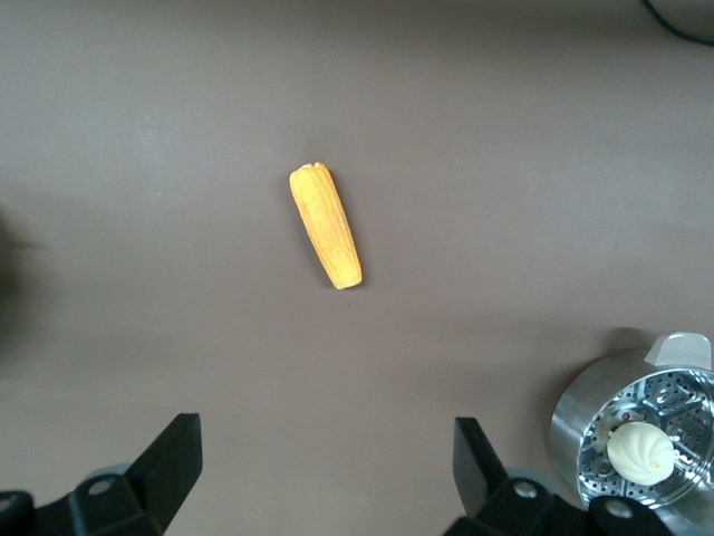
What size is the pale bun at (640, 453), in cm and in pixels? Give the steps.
True span ≈ 7.9 cm
Opposite edges: (640, 422), (640, 485)
Apparent span = 485 - 422 = 63 px
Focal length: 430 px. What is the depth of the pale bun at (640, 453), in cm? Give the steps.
Distance = focal length · true span / apparent span = 430 · 7.9 / 63 = 53.9 cm
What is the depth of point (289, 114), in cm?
53.4
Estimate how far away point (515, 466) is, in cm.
59.6
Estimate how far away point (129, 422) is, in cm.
58.1
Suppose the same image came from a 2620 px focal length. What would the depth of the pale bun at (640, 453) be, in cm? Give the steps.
Distance = focal length · true span / apparent span = 2620 · 7.9 / 63 = 328.5 cm
